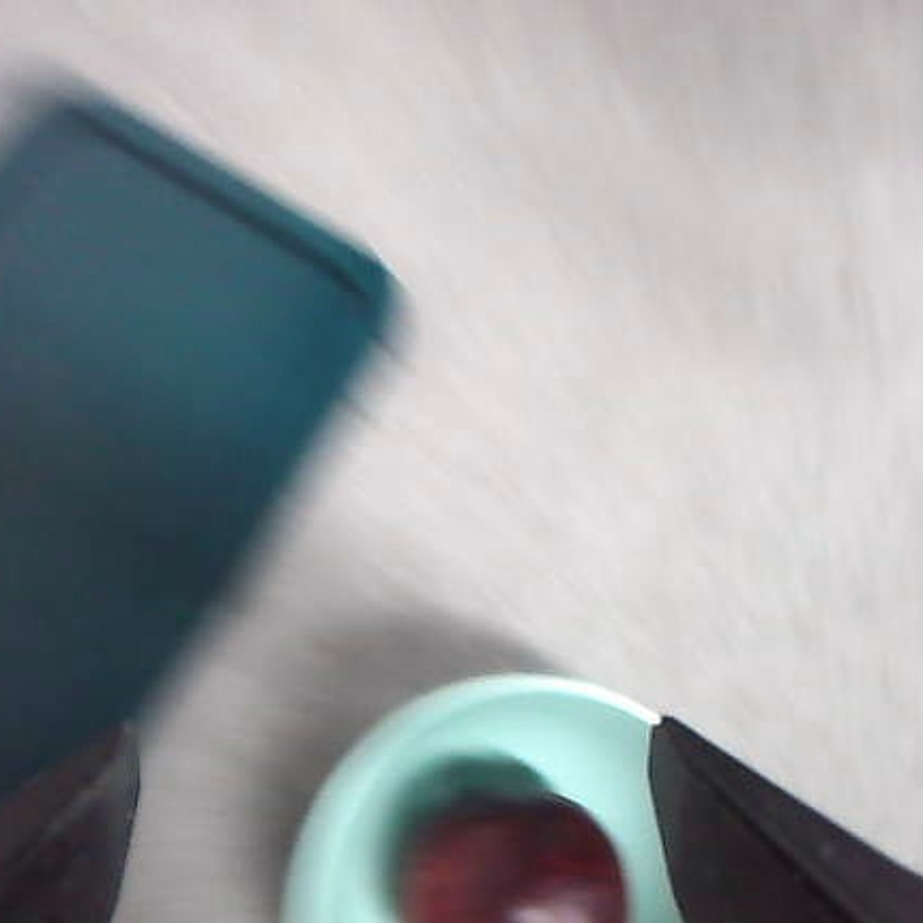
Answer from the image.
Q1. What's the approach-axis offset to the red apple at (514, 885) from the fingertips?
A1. around 9.2 cm

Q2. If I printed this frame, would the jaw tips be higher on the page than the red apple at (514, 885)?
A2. yes

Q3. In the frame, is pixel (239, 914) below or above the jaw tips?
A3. below

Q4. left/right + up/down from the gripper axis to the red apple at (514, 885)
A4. right: 2.8 cm, down: 10.1 cm

